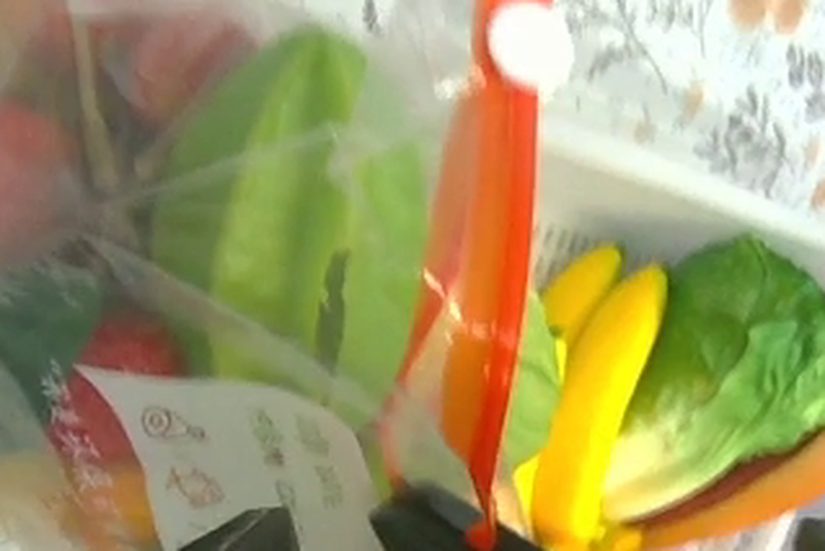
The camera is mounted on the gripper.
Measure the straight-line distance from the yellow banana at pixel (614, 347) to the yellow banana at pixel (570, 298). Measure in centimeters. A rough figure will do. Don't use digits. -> Four centimetres.
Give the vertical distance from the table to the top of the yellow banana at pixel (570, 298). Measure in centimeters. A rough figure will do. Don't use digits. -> Four centimetres.
